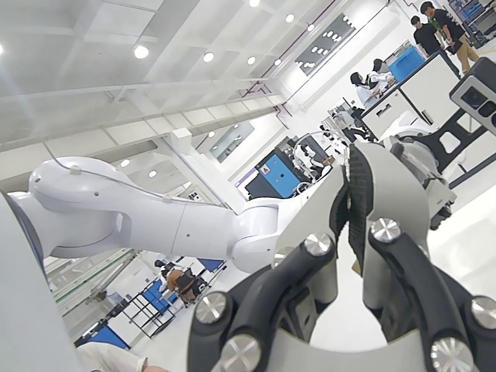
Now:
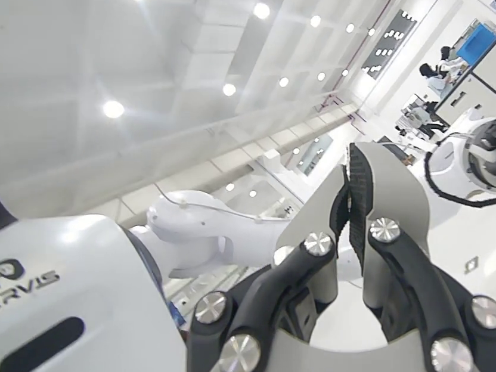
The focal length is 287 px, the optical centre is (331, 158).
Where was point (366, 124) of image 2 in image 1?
[291, 118]
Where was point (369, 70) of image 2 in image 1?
[302, 65]
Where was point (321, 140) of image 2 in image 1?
[240, 127]
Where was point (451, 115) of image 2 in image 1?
[377, 124]
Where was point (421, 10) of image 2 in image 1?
[361, 19]
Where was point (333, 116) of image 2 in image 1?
[258, 104]
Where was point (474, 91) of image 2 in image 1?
[399, 106]
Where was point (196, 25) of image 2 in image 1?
out of view
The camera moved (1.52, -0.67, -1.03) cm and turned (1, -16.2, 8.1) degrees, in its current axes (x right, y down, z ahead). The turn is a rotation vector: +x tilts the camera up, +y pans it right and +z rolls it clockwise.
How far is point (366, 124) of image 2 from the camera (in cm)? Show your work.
In image 1: (291, 118)
Lens distortion: small
Without the rotation = (291, 118) rotated by (-1, 16.2, -8.1) degrees = (368, 123)
Shift in x = 368 - 366 = 2 px, too small to triangulate
Estimated depth ≈ 651.4 cm
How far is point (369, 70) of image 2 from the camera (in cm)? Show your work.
In image 1: (302, 65)
Lens distortion: small
Without the rotation = (302, 65) rotated by (-1, 16.2, -8.1) degrees = (371, 69)
Shift in x = 371 - 369 = 2 px, too small to triangulate
Estimated depth ≈ 649.3 cm
